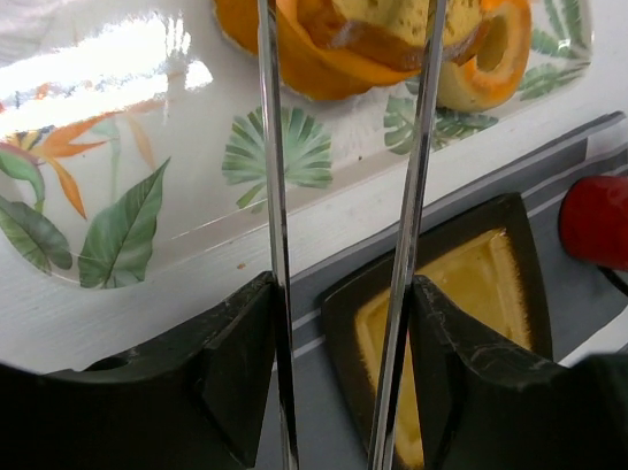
Input: If the robot picked up the plate located at (133, 171), which way would it have to carry it in the image to reach the bread located at (364, 1), down or up?
Output: up
Input: To line up with the plate located at (133, 171), should the gripper slide right or left?
Output: left
Input: Which side of the image would the plate located at (133, 171) move toward on its way to the bread located at (364, 1), the left or the right?
Output: right
